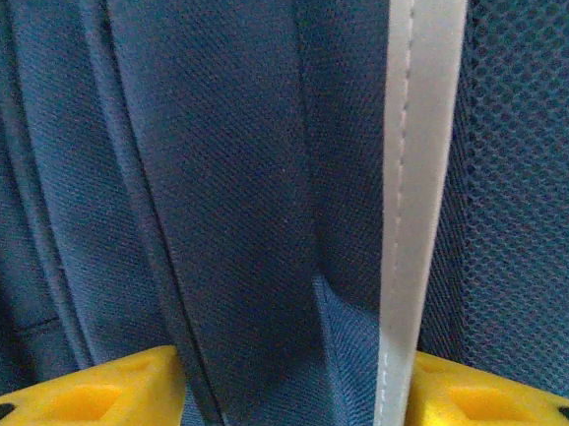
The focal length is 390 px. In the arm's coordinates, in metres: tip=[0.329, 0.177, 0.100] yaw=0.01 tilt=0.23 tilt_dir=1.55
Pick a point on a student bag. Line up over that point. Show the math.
Student bag: at (240, 184)
Going straight down, the gripper lands at: (285, 364)
Gap right in the picture ≈ -0.009 m
Gap up in the picture ≈ 0.045 m
Picture right, in the arm's axes = (cos(yaw), sin(yaw)) = (cos(0.01), sin(0.01)) = (1.000, 0.010)
Picture up, in the arm's axes = (-sin(yaw), cos(yaw)) = (-0.010, 1.000)
Move = gap right × picture right + gap up × picture up = -0.009 × (1.000, 0.010) + 0.045 × (-0.010, 1.000) = (-0.009, 0.045) m
Goal = tip + move = (0.329, 0.177) + (-0.009, 0.045) = (0.320, 0.222) m
Length of the move = √((-0.009)² + 0.045²) = 0.046 m
Already lined up (within 0.02 m)? 0.046 ≥ 0.02, so no
